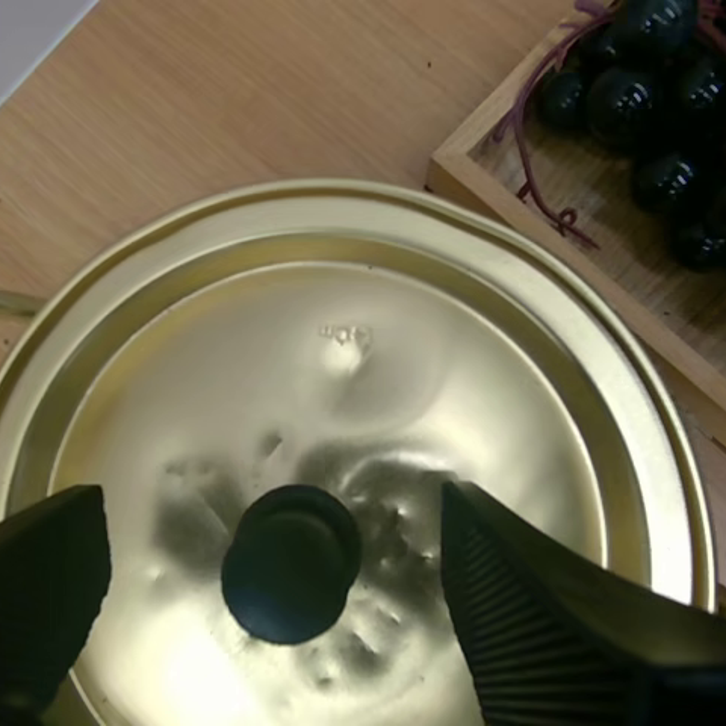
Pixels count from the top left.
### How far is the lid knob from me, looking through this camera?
approximately 108 millimeters

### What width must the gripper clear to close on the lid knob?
approximately 24 millimeters

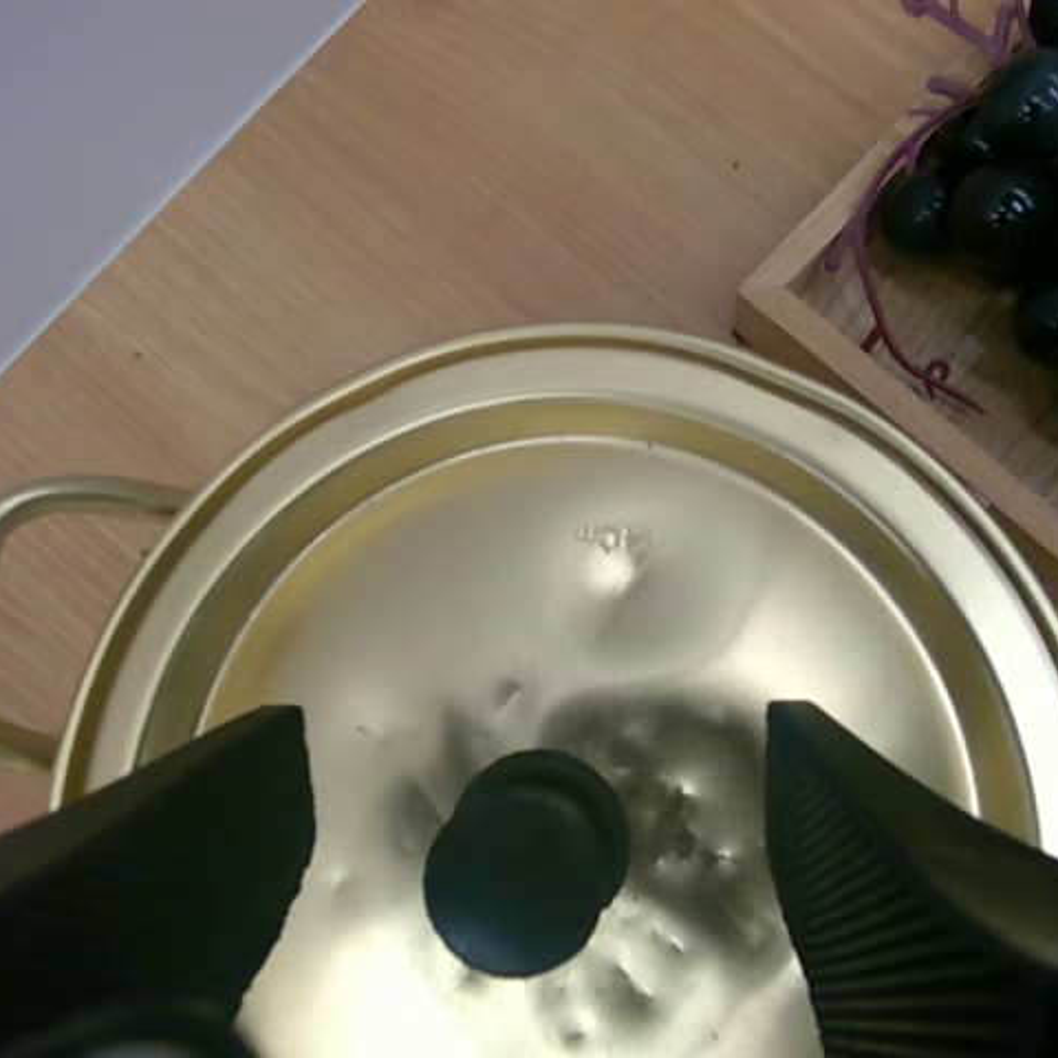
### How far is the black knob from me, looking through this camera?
approximately 111 millimeters

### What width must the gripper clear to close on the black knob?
approximately 23 millimeters

